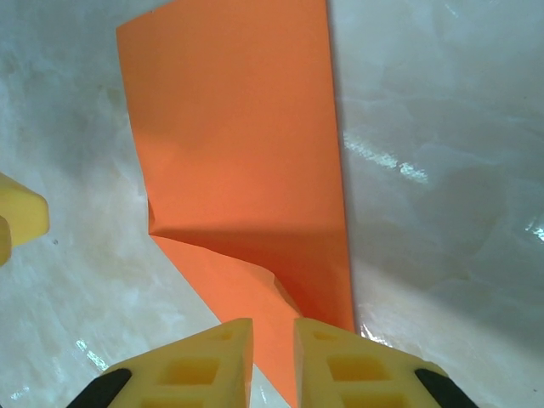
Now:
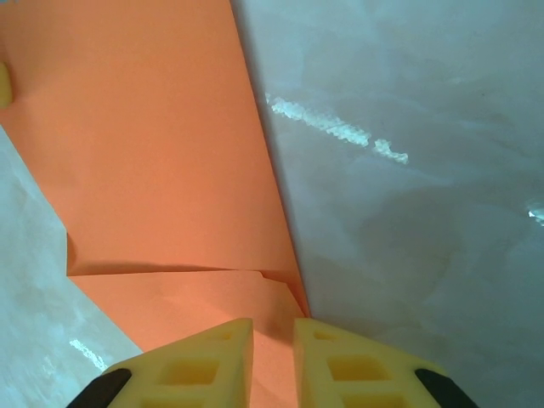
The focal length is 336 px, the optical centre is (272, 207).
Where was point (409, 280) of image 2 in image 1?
[460, 240]
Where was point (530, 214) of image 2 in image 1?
out of view
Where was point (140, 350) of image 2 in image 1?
[212, 309]
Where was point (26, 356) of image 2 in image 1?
[97, 319]
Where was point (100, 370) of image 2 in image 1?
[170, 329]
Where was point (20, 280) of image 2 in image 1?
[101, 249]
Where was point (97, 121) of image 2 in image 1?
[198, 112]
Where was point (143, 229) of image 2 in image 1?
[229, 202]
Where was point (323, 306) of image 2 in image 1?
[386, 263]
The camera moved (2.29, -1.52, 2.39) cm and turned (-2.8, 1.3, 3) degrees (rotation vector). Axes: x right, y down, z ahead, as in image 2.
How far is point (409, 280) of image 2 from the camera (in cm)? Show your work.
Match in image 1: (460, 240)
Lens distortion: small
With the camera's turn undone = (460, 240) rotated by (2.8, -1.3, -3) degrees = (451, 214)
Parallax in y = 214 − 280 = -66 px
Pixels from centre = 214 − 207 = 7 px
Depth = (focal length × move down − pixels from centre × move ahead) / parallax = (336 × (-1.52) − 7 × 2.39) / (-66) = (-510.72 − 16.73) / (-66) = -527.45 / (-66) = 8.0 cm
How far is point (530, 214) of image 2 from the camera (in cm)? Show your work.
Match in image 1: out of view, so can't triangulate
Estimated depth ≈ 6.7 cm
